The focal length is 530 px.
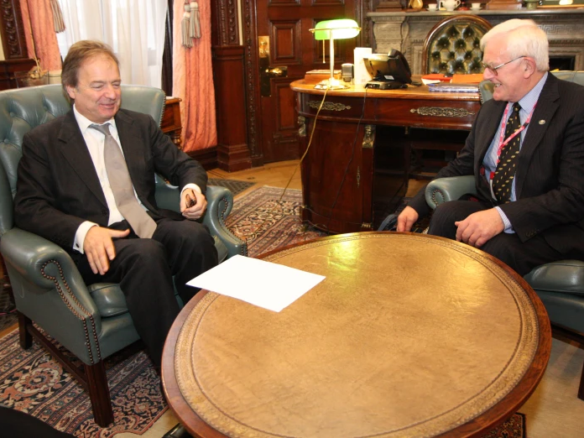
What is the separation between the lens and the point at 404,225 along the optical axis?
2.13m

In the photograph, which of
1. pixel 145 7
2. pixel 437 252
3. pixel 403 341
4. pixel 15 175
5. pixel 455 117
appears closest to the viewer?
pixel 403 341

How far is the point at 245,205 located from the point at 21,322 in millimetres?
1956

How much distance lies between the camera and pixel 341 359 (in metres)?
1.09

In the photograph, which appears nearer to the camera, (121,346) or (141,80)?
(121,346)

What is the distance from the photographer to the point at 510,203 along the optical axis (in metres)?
1.83

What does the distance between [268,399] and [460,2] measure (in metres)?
5.19

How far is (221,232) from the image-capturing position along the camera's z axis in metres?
2.09

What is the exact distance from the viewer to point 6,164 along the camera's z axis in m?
1.92

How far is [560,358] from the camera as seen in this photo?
78.7 inches

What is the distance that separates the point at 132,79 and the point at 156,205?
88.2 inches

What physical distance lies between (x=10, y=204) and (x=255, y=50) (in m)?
3.28

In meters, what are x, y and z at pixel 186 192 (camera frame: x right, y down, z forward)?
(-0.40, -0.10, 2.02)

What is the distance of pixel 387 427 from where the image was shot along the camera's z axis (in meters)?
0.90

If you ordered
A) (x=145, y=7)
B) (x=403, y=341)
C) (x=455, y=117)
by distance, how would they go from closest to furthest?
1. (x=403, y=341)
2. (x=455, y=117)
3. (x=145, y=7)

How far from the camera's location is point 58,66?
340 cm

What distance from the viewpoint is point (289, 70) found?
4.95 meters

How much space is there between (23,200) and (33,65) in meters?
1.85

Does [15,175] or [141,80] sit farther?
[141,80]

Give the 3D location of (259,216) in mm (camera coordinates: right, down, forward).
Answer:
(-220, -14, 3620)

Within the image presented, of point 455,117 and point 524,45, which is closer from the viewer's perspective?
point 524,45

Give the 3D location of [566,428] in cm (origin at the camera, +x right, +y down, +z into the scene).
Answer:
(86, 65, 163)

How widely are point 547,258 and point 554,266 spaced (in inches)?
1.5
